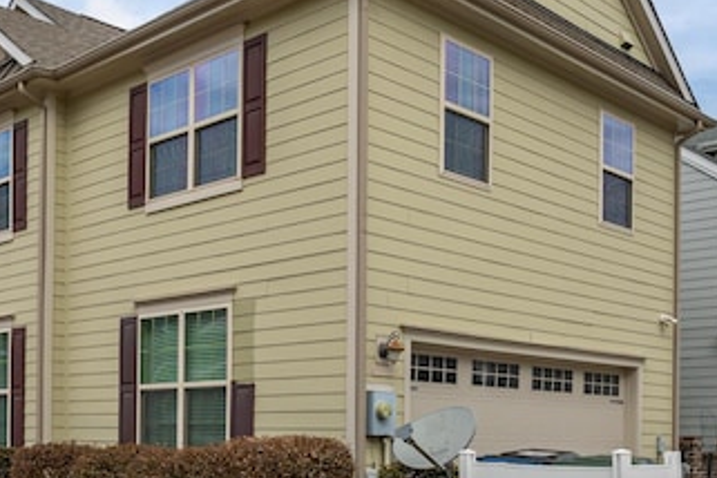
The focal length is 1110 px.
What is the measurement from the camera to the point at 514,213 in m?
13.0

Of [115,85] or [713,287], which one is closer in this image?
[115,85]

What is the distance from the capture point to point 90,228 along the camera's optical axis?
14.7 meters

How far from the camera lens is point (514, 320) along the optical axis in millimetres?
12825

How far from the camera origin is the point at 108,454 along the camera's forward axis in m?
12.2

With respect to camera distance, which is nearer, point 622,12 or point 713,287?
point 622,12

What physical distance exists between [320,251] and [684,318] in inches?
419

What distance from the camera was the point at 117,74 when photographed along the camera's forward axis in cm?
1429

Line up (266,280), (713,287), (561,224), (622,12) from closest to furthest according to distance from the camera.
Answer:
(266,280) → (561,224) → (622,12) → (713,287)

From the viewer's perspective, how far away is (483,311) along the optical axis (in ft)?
40.6

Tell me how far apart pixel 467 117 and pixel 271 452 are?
4.43 meters

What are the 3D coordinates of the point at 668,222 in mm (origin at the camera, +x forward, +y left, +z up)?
(16359, -4559, 249)

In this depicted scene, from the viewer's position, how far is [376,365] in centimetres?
1085

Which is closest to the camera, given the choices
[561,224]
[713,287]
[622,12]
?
[561,224]

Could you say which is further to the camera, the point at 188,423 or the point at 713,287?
the point at 713,287

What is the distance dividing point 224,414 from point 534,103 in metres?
5.26

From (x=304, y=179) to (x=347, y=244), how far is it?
3.12 feet

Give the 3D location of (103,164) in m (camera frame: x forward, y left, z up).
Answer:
(14.58, 3.35, 0.99)

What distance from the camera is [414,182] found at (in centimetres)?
1150

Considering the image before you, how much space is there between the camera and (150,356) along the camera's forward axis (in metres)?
13.4

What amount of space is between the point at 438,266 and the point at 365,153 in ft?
5.43

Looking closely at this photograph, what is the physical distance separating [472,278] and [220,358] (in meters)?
2.92

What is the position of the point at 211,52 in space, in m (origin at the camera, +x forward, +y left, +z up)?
(12.80, 1.71, 2.16)
